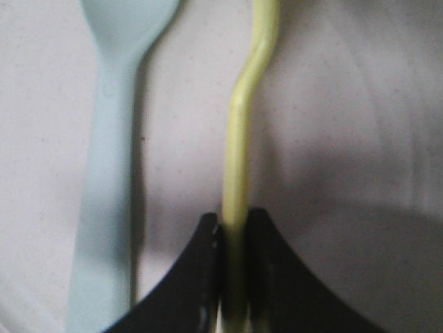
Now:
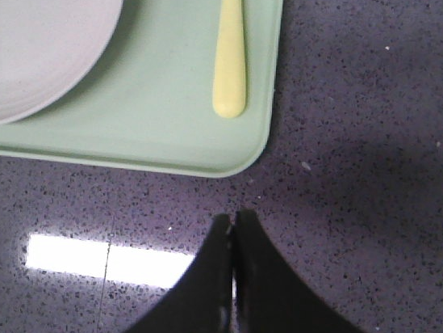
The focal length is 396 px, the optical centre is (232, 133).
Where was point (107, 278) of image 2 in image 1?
out of view
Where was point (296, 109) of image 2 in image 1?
out of view
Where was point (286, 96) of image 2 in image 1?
out of view
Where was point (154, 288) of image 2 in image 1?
out of view
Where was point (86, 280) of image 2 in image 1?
out of view
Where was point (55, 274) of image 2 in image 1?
out of view
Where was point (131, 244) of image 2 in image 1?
out of view
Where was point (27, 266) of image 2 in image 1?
out of view
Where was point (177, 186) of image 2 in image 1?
out of view
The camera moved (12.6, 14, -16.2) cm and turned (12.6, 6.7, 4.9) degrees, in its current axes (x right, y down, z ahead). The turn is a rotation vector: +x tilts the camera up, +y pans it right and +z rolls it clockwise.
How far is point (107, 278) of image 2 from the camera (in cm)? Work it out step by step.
In image 1: out of view, so can't triangulate
Depth ≈ 25.8 cm
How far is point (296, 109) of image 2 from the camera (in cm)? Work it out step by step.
In image 1: out of view, so can't triangulate
Depth ≈ 26.7 cm
